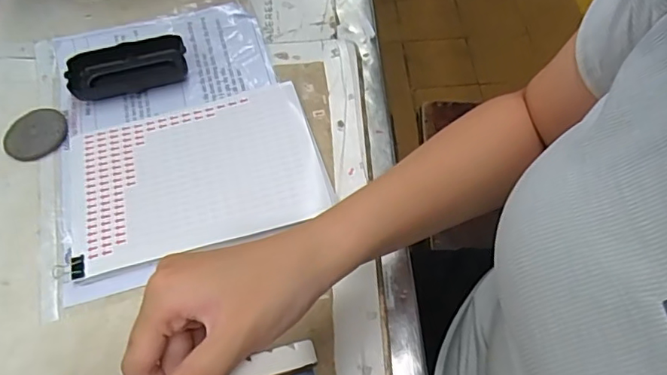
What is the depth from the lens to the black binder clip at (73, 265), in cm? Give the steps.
Opposite edges: (52, 274), (84, 266)
True span across the line of sight ~ 2.7 cm
Span in pixels = sqrt((84 - 52)**2 + (274 - 266)**2) = 33 px
Focal length ~ 530 px
Distance from the camera = focal length * true span / span in pixels = 530 * 2.7 / 33 = 43.4 cm
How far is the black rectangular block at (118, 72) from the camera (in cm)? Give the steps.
Opposite edges: (63, 76), (185, 52)
True span across the line of sight ~ 12.3 cm
Span in pixels = sqrt((185 - 63)**2 + (76 - 52)**2) = 124 px
Distance from the camera = focal length * true span / span in pixels = 530 * 12.3 / 124 = 52.6 cm
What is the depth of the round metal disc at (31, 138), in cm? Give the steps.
Opposite edges: (4, 135), (66, 135)
True span across the line of sight ~ 5.9 cm
Span in pixels = 66 - 4 = 62 px
Distance from the camera = focal length * true span / span in pixels = 530 * 5.9 / 62 = 50.4 cm
